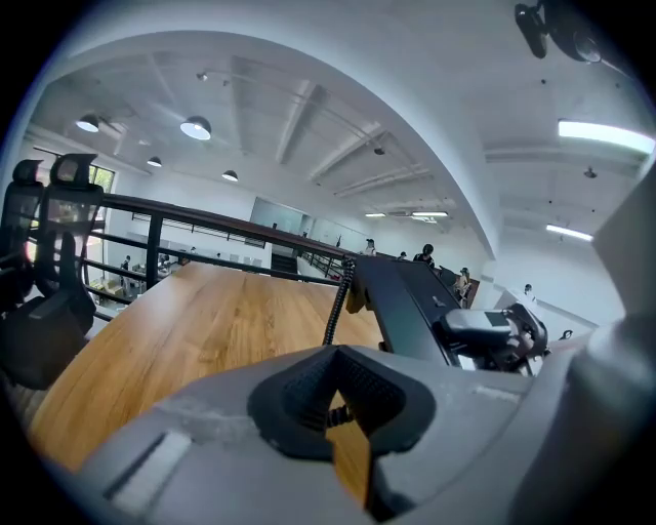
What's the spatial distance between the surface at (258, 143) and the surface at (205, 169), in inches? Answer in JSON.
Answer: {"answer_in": 87.6}
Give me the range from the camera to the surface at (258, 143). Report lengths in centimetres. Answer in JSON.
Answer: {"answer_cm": 392.1}
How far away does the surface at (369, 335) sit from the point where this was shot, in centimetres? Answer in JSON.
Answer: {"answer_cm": 47.1}
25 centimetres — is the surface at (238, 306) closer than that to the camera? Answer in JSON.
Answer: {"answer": false}
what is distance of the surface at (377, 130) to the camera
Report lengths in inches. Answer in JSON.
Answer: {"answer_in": 89.6}
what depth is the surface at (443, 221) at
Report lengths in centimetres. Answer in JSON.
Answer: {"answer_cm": 452.5}
